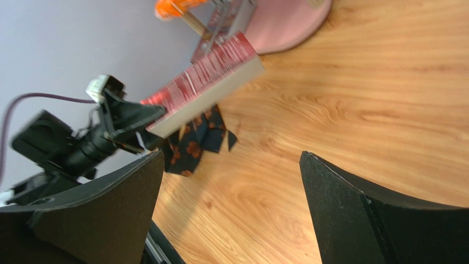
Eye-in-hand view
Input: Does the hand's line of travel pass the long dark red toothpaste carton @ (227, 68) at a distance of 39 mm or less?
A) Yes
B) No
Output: B) No
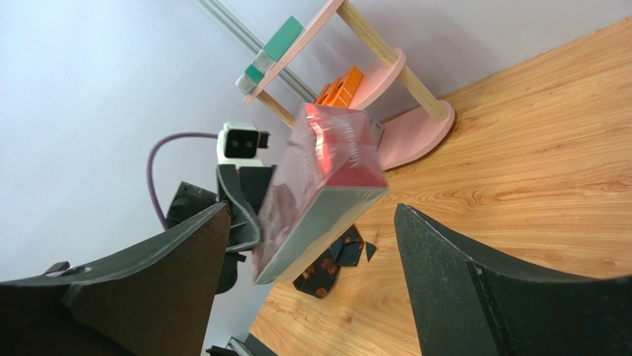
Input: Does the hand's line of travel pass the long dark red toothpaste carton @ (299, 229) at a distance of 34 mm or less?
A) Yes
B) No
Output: B) No
